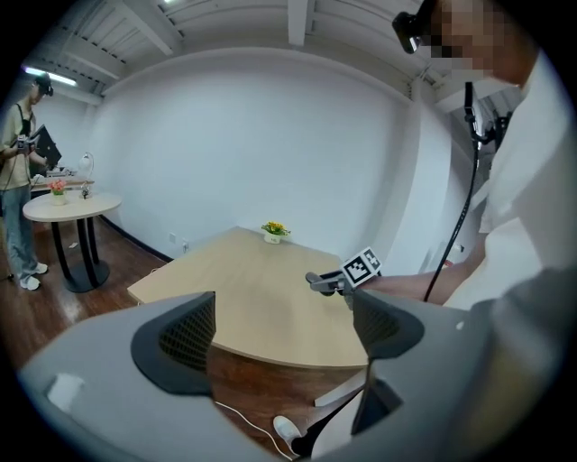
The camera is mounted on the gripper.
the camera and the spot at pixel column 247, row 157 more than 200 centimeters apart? no
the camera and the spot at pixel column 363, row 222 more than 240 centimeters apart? no
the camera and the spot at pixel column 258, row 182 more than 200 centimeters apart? no
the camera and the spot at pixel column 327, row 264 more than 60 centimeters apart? yes
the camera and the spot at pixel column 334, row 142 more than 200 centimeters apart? no
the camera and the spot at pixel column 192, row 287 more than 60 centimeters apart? no
